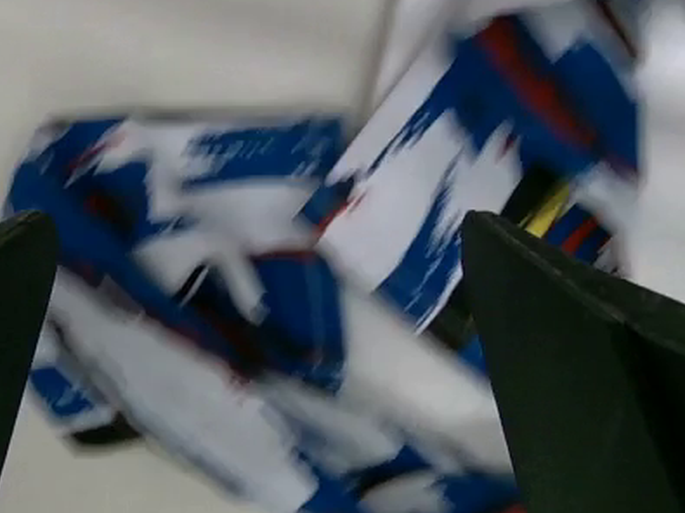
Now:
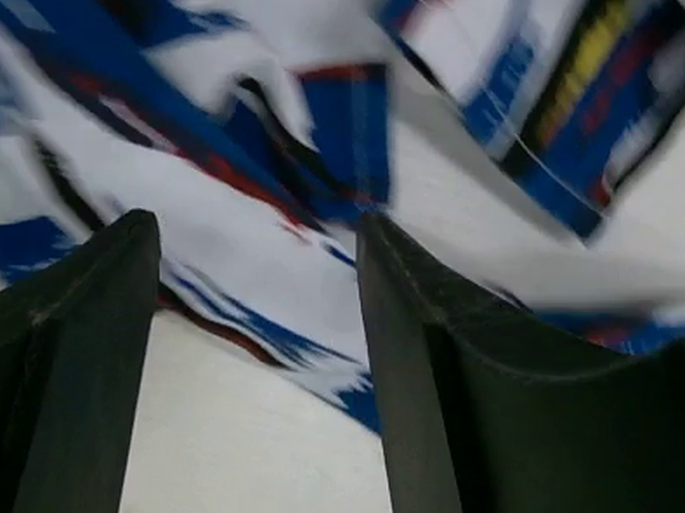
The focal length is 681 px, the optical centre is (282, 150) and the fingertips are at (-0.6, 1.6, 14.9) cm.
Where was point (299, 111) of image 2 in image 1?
[251, 289]
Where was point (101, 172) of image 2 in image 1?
[89, 336]
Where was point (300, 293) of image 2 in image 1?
[246, 437]
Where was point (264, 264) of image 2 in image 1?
[216, 410]
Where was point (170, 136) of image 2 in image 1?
[147, 308]
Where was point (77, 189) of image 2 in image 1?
[76, 348]
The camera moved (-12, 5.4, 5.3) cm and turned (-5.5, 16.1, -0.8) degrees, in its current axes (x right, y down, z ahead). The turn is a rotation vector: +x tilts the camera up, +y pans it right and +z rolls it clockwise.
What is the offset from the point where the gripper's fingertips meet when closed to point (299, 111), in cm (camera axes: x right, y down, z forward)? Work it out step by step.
In image 1: (251, 289)
Lens distortion: small
Corrected for the turn = (251, 289) rotated by (5.5, -16.1, 0.8) degrees = (52, 225)
Disparity in x = 52 - 299 = -247 px
Pixels from centre = 52 - 282 = -230 px
Depth = (focal length × move right - pixels from centre × move ahead) / disparity = (681 × (-12) - (-230) × 5.3) / (-247) = (-8172 - (-1219)) / (-247) = -6953 / (-247) = 28.1 cm
Right of the camera = (x - centre x) × depth / focal length = (299 - 282) × 28.1 / 681 = 0.7 cm
Down from the camera = (y - centre y) × depth / focal length = (111 - 150) × 28.1 / 681 = -1.6 cm
From the fingertips = (right, down, depth) - fingertips = (0.7, -1.6, 28.1) - (-0.6, 1.6, 14.9) = (1.3, -3.2, 13.2) cm
Is that point where the fingertips would close? no
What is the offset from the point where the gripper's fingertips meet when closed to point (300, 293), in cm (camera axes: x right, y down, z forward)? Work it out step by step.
In image 1: (246, 437)
Lens distortion: small
Corrected for the turn = (246, 437) rotated by (5.5, -16.1, 0.8) degrees = (47, 374)
Disparity in x = 47 - 300 = -253 px
Pixels from centre = 47 - 282 = -235 px
Depth = (focal length × move right - pixels from centre × move ahead) / disparity = (681 × (-12) - (-235) × 5.3) / (-253) = (-8172 - (-1245.5)) / (-253) = -6926.5 / (-253) = 27.4 cm
Right of the camera = (x - centre x) × depth / focal length = (300 - 282) × 27.4 / 681 = 0.7 cm
Down from the camera = (y - centre y) × depth / focal length = (293 - 150) × 27.4 / 681 = 5.8 cm
From the fingertips = (right, down, depth) - fingertips = (0.7, 5.8, 27.4) - (-0.6, 1.6, 14.9) = (1.3, 4.2, 12.5) cm
Is that point where the fingertips would close? no
